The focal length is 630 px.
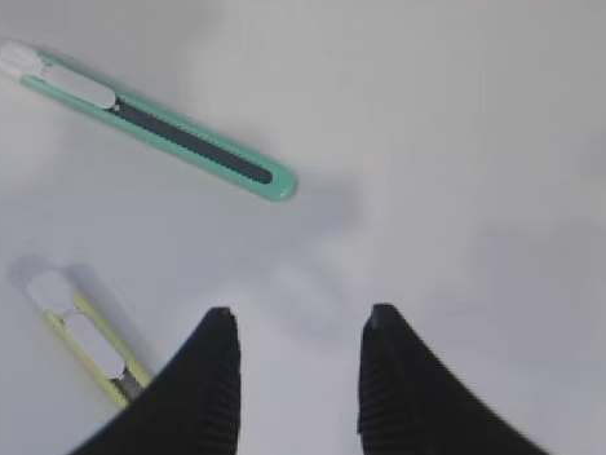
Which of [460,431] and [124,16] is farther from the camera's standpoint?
[124,16]

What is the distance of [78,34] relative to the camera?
26.6 centimetres

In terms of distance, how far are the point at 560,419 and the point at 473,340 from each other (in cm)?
5.0

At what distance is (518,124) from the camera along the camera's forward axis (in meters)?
0.298

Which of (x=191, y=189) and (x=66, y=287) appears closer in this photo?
(x=66, y=287)

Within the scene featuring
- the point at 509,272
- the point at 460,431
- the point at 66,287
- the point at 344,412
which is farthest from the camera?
the point at 509,272

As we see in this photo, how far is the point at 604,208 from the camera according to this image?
0.983 ft

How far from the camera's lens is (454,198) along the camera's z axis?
0.941 feet

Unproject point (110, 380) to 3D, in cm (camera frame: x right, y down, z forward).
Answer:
(-7.1, 5.6, 23.9)

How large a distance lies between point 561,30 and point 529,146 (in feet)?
0.212

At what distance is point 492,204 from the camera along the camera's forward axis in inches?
11.40

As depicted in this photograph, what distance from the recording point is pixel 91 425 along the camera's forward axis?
24.4cm

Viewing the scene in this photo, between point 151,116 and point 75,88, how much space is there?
31 mm

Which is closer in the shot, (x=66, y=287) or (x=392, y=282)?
(x=66, y=287)

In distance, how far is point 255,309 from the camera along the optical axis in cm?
26.2

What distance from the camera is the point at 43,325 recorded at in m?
0.247

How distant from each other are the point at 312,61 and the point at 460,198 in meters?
0.092

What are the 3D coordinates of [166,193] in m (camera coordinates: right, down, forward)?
(-0.057, -0.014, 0.263)

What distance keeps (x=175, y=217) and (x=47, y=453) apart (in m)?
0.098

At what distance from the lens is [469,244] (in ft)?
0.933

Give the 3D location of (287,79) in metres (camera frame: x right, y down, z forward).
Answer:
(-0.007, -0.066, 0.281)

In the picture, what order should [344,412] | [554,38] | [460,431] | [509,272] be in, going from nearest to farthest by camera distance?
[460,431] → [344,412] → [509,272] → [554,38]

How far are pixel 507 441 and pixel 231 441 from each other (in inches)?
1.87
